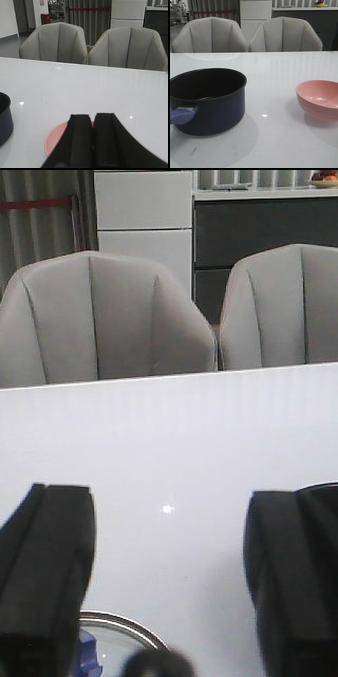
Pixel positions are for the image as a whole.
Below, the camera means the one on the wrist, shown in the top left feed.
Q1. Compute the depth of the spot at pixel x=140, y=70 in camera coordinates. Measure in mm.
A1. 850 millimetres

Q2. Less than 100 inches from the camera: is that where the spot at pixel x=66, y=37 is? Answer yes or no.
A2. Yes

